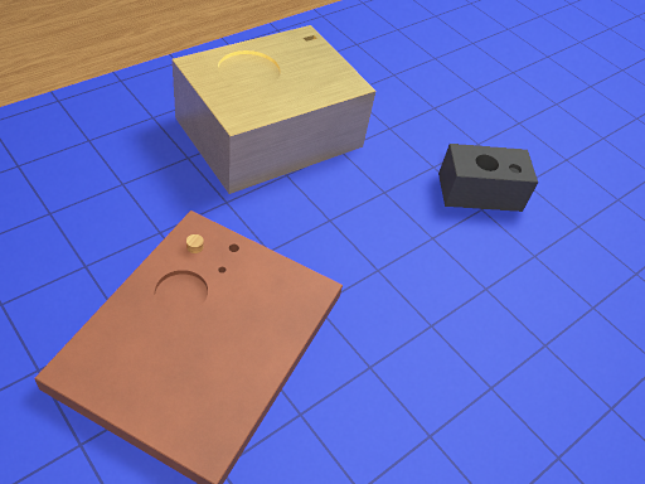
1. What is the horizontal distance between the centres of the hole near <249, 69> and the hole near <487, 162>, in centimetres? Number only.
20
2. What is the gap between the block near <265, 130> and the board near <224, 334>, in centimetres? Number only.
4
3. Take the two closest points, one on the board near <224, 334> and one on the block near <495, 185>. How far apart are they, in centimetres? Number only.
13
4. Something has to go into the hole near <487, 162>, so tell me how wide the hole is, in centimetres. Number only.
2
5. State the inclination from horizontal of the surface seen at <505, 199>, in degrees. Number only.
90
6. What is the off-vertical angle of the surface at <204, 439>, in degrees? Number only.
90
